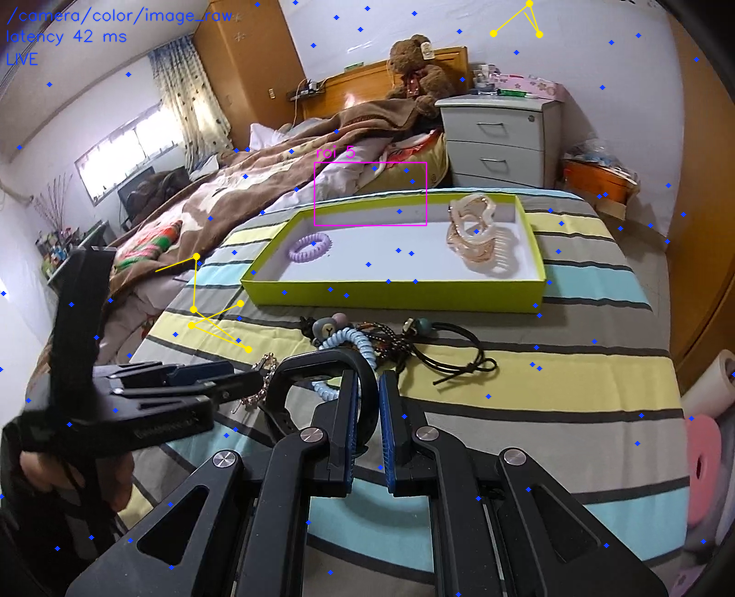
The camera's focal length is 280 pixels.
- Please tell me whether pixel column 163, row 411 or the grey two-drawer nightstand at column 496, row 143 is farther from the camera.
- The grey two-drawer nightstand at column 496, row 143.
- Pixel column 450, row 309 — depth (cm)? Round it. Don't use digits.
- Twenty-two centimetres.
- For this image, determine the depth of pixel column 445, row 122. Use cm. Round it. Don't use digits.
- Eighty-six centimetres.
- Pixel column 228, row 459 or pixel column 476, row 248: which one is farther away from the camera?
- Pixel column 476, row 248.
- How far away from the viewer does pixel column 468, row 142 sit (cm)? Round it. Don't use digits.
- Eighty-six centimetres.
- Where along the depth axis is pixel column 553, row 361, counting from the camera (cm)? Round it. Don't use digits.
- Sixteen centimetres.
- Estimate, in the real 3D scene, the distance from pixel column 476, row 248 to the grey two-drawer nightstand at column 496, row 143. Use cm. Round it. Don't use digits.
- Eighty-five centimetres.
